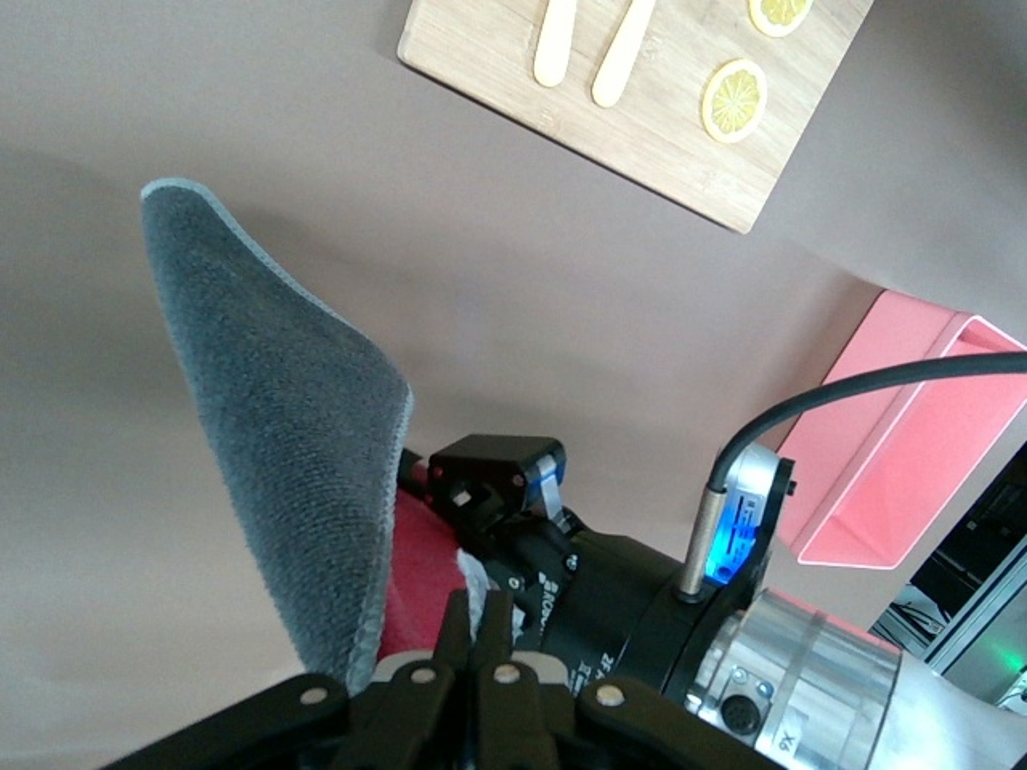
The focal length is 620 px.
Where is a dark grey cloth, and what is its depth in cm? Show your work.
Location: (305, 405)
Opposite edges: (214, 452), (403, 379)
Size in the image = √((403 - 214)² + (452 - 379)²) = 203 px
Actual size ≈ 7.6 cm
Depth = focal length · actual size / size in the image = 620 · 7.6 / 203 = 23.2 cm
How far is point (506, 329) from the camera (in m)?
0.52
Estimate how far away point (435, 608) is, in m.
0.23
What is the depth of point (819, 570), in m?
0.90
